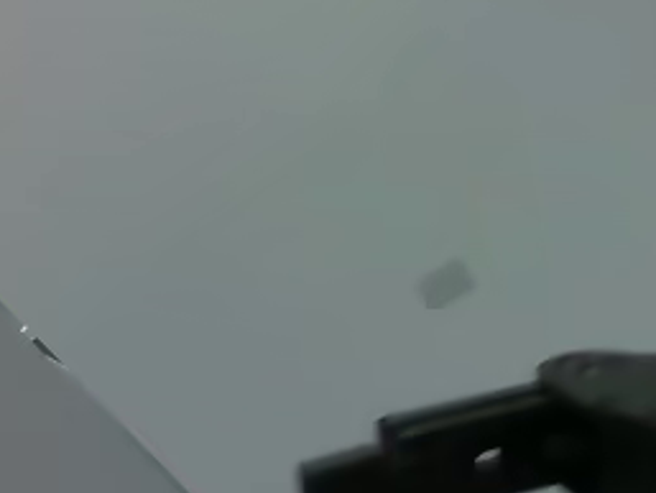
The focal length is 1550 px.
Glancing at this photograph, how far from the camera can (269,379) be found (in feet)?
2.99

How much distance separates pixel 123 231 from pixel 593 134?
27.7cm

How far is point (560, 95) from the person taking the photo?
33.66 inches

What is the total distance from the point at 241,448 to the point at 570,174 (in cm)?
25.2

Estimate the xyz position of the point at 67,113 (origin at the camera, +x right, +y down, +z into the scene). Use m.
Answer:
(-0.153, -0.078, 0.909)

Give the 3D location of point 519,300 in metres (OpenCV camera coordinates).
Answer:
(0.107, 0.030, 0.876)

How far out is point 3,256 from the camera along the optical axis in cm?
93.0

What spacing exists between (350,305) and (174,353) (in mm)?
111

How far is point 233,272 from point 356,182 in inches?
3.56

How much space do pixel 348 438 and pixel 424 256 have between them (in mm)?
117

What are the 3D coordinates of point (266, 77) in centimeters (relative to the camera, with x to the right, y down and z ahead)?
(-3.5, -9.6, 88.4)

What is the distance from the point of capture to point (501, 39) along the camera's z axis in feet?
2.81

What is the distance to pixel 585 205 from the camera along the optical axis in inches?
33.92

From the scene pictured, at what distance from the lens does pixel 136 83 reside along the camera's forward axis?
2.950 ft

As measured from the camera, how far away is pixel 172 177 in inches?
35.58

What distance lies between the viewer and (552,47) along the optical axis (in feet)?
2.79

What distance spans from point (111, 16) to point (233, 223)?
0.457 feet

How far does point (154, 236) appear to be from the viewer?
2.990 ft
